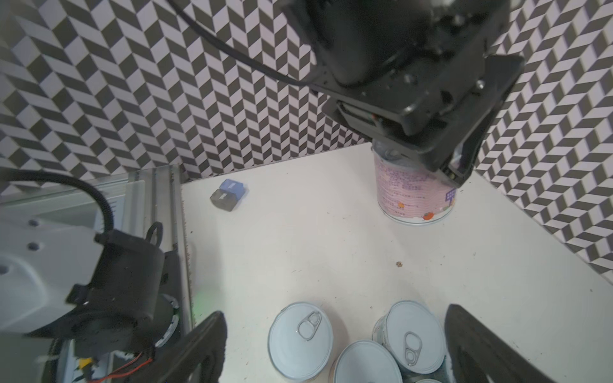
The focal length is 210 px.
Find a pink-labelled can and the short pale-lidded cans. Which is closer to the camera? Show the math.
Pink-labelled can: at (414, 195), depth ≈ 15.5 cm
Short pale-lidded cans: at (300, 339), depth ≈ 23.8 cm
Compare the depths: 15.5 < 23.8
Closer to the camera: pink-labelled can
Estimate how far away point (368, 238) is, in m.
0.41
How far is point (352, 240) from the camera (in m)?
0.40
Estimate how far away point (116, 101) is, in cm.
36.1
